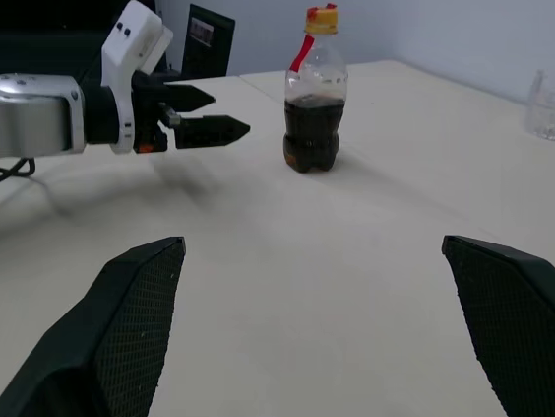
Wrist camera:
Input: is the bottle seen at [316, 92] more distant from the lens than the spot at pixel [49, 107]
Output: yep
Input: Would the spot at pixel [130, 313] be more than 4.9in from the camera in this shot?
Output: nope
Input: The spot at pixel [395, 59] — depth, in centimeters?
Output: 90.6cm
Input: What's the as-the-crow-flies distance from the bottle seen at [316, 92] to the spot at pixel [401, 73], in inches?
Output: 19.4in
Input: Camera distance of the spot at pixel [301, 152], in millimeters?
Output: 408mm
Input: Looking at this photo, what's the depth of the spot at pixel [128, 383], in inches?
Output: 2.6in
